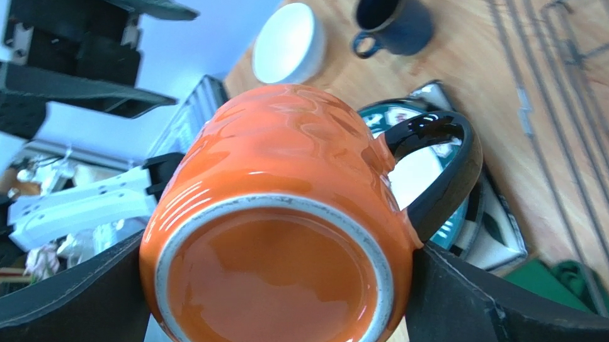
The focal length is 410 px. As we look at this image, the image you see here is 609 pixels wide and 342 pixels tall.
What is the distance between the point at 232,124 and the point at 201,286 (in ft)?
0.172

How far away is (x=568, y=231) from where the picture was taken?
0.353 meters

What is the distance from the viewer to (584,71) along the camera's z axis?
376 mm

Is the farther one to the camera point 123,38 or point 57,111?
point 57,111

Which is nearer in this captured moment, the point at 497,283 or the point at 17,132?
the point at 497,283

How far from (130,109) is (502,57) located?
1.196ft

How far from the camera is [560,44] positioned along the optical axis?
15.52 inches

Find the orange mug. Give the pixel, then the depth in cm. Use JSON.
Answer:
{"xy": [276, 239], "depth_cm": 10.9}

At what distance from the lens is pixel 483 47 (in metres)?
0.446

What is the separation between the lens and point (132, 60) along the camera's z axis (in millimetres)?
343

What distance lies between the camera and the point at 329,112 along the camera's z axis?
14.2 cm

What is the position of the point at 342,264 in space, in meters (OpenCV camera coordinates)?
(0.010, 0.026, 0.112)

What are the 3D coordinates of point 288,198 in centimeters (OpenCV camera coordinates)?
(-0.4, 0.7, 10.2)

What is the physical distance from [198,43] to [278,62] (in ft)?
0.835

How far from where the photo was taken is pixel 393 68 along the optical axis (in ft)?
1.705

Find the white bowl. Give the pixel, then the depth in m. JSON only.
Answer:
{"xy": [287, 45], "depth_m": 0.634}

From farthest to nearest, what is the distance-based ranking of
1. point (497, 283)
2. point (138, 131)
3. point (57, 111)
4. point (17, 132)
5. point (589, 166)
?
point (138, 131)
point (57, 111)
point (17, 132)
point (589, 166)
point (497, 283)

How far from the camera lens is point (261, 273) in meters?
0.113

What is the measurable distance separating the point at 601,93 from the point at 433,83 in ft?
0.485
